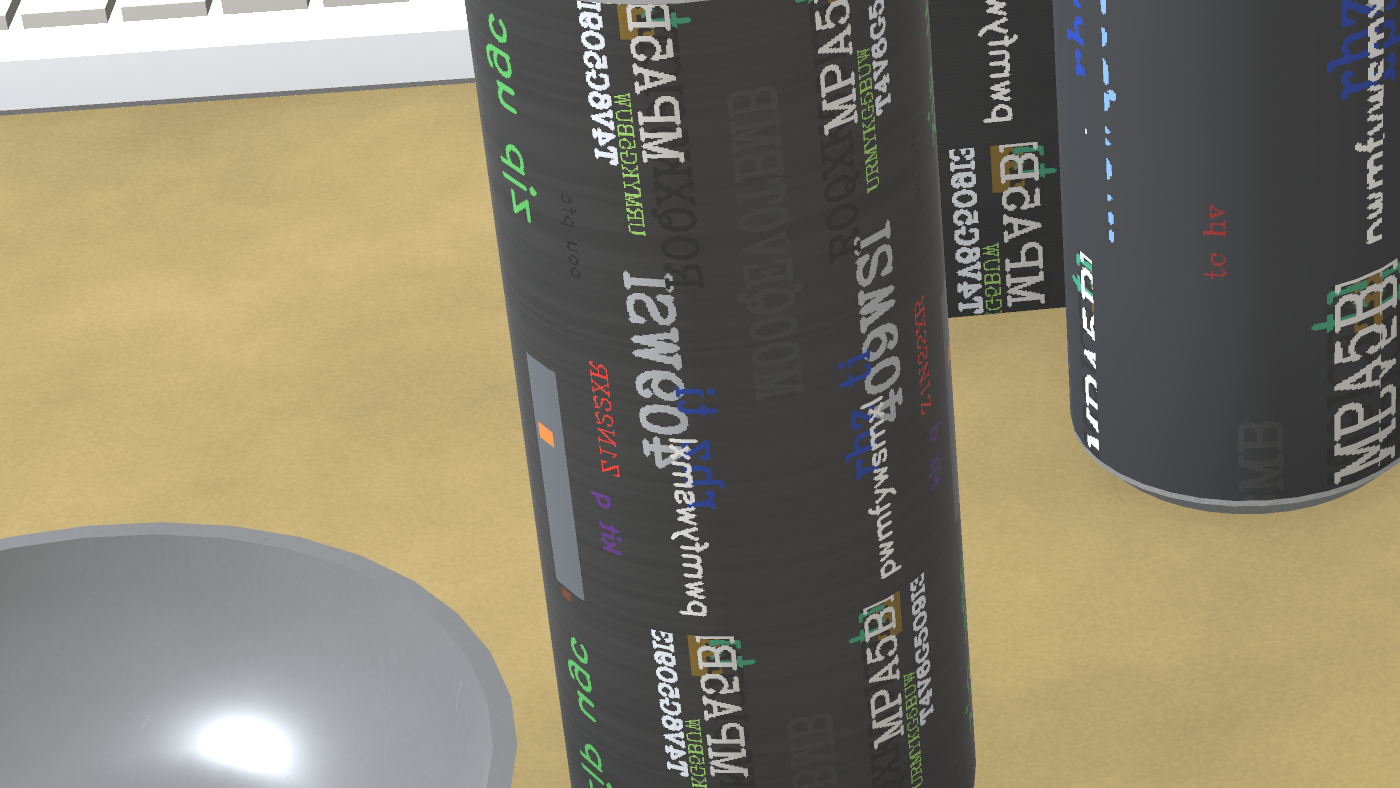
| the spot at pixel (x=1329, y=620) depth | 50 cm |
| camera depth of the spot at pixel (x=1226, y=359) | 51 cm |
| range to the spot at pixel (x=1347, y=81) | 49 cm |
| the spot at pixel (x=517, y=494) z distance from camera | 55 cm |
